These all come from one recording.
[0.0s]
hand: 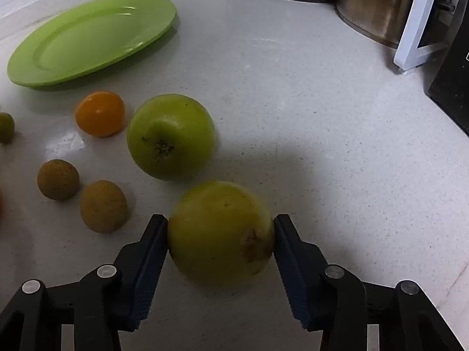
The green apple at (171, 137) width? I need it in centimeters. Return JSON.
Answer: {"estimate_cm": 4.8}
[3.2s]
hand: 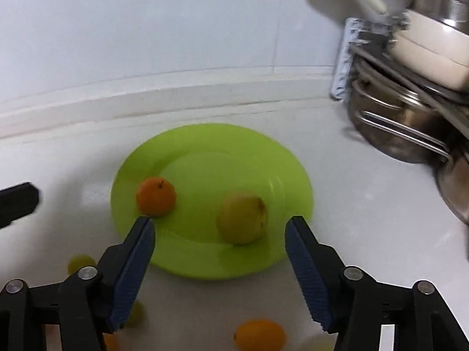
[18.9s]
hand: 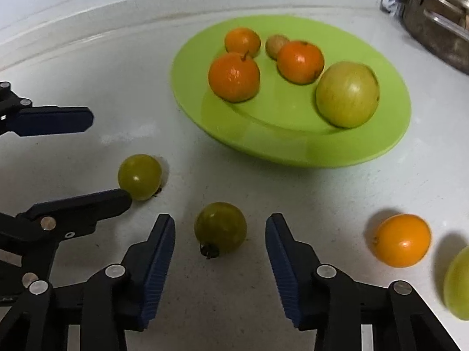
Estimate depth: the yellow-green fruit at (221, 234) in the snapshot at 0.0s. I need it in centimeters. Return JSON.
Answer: {"estimate_cm": 9.6}
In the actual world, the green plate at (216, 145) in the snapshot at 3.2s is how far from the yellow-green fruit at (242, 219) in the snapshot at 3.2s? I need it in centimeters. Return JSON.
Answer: {"estimate_cm": 14.6}
